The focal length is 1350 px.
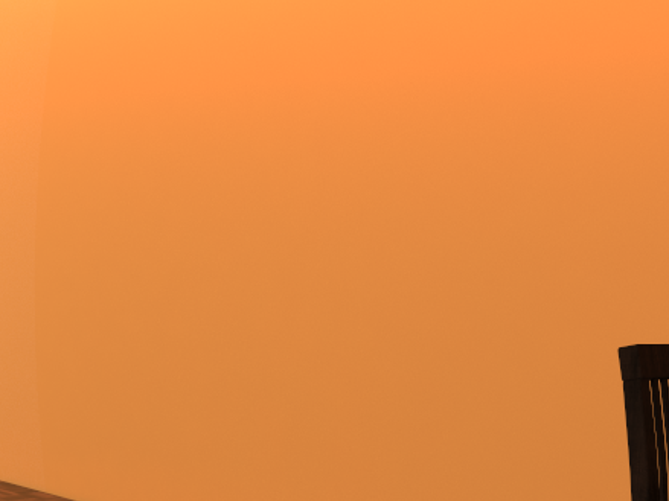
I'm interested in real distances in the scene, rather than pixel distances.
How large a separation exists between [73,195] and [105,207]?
0.17 metres

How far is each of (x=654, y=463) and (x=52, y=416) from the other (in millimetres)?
3080

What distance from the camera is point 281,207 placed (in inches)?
152

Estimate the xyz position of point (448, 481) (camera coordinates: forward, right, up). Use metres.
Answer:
(3.44, 0.29, -0.60)

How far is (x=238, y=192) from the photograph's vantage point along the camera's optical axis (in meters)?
3.98

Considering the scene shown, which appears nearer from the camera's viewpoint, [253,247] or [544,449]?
[544,449]

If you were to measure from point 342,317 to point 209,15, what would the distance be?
103cm

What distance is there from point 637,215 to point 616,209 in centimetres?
6

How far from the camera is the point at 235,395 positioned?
3.96m

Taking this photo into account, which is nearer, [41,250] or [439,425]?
[439,425]

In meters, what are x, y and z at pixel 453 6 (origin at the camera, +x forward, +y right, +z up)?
(3.49, 0.30, 0.61)

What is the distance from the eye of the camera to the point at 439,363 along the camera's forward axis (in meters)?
3.48

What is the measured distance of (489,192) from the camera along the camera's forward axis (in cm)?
339

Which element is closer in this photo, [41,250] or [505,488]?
[505,488]

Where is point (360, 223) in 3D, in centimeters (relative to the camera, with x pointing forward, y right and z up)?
(367, 7, 7)

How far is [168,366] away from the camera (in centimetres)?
416

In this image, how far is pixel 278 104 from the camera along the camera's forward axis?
153 inches

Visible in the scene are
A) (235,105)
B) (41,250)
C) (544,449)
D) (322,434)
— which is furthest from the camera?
(41,250)

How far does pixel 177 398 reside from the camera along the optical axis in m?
4.12

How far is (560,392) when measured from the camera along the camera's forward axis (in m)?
3.24

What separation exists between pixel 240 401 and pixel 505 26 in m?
1.34

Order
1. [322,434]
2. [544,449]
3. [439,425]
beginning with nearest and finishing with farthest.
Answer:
[544,449]
[439,425]
[322,434]

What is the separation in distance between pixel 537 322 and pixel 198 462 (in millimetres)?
1274
